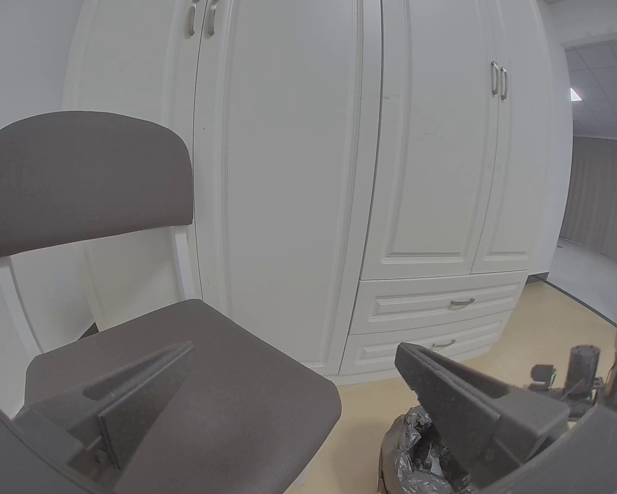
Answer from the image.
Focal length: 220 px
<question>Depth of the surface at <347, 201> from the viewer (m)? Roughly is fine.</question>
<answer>Somewhere near 0.49m.</answer>
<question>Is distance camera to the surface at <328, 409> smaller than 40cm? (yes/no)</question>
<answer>yes</answer>
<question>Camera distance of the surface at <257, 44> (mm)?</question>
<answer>I'd say 343mm.</answer>
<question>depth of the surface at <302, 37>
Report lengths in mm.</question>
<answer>Close to 350mm.</answer>
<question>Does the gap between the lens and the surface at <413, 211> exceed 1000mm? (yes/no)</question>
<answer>no</answer>
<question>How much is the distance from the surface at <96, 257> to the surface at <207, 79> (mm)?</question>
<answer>Just about 517mm.</answer>
